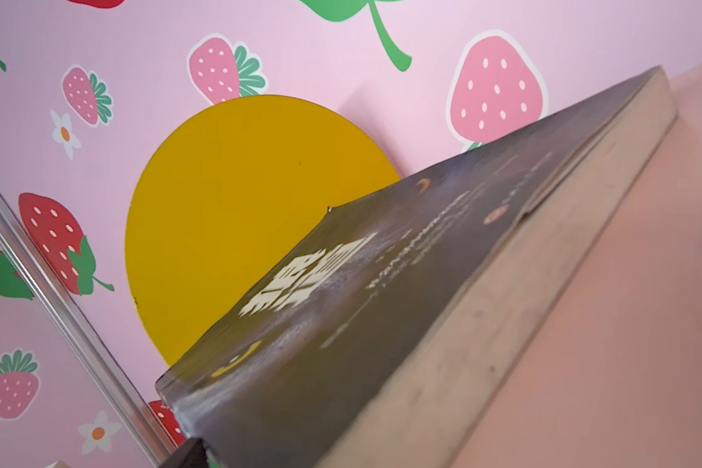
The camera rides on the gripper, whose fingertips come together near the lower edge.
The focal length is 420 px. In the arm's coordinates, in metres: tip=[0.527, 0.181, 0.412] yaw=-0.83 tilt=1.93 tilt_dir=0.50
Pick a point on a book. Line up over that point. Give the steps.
Book: pixel (333, 389)
Where the gripper would land: (370, 461)
Gap right in the picture ≈ 0.006 m, after correcting for the viewing angle (in raw pixels, the point is left of the landing spot)
Gap up in the picture ≈ -0.014 m, after correcting for the viewing angle (in raw pixels, the point is above the landing spot)
Picture right, in the arm's axes = (cos(yaw), sin(yaw)) = (cos(-0.83), sin(-0.83)) = (0.675, -0.738)
Picture up, in the arm's axes = (-sin(yaw), cos(yaw)) = (0.738, 0.675)
Move = gap right × picture right + gap up × picture up = 0.006 × (0.675, -0.738) + (-0.014) × (0.738, 0.675) = (-0.006, -0.014) m
Goal = tip + move = (0.527, 0.181) + (-0.006, -0.014) = (0.521, 0.167) m
Length of the move = √((-0.006)² + (-0.014)²) = 0.015 m
Lined up before the move (within 0.02 m)? 0.015 < 0.02, so yes
